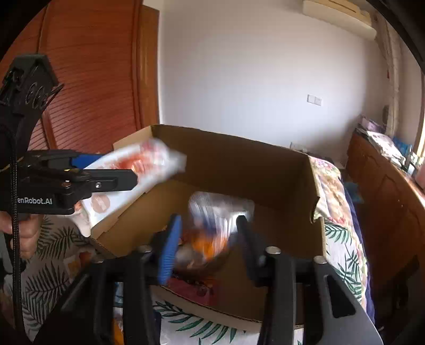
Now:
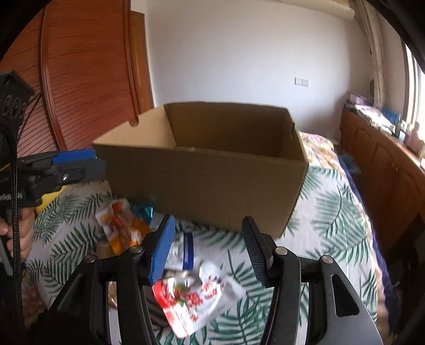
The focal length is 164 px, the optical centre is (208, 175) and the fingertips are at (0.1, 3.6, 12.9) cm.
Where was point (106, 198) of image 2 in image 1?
[76, 238]
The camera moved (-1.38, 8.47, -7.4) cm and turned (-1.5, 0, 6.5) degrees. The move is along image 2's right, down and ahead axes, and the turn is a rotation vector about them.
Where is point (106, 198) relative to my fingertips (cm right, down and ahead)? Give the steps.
Same point in image 1: (76, 238)
Lens distortion: too large to triangulate
Estimated depth ≈ 28.4 cm
Right of the camera ≈ -20.6 cm
Down from the camera ≈ 4.6 cm
From the fingertips = (right, down, depth) - fingertips = (-20.6, 4.6, 28.4) - (0.1, 3.6, 12.9) = (-20.7, 1.0, 15.5) cm
If I closed now, would that point be between the fingertips? no
